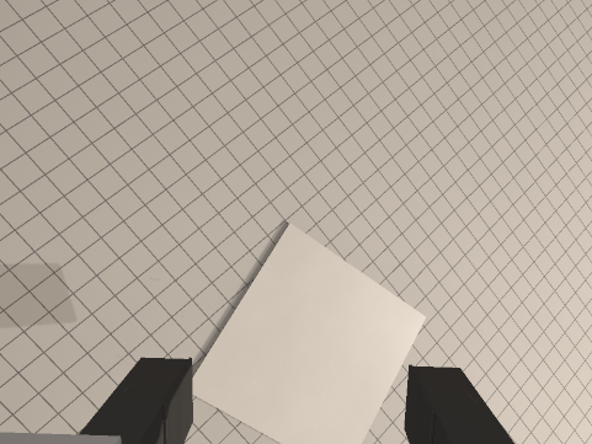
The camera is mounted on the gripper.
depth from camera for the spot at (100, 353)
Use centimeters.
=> 20.1 centimeters
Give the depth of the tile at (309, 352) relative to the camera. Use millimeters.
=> 228 millimeters
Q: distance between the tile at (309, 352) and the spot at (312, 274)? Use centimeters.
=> 4.1 centimeters
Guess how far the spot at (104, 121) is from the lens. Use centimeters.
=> 21.1 centimeters
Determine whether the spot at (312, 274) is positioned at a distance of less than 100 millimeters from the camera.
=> No
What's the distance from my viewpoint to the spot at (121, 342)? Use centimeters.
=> 20.4 centimeters
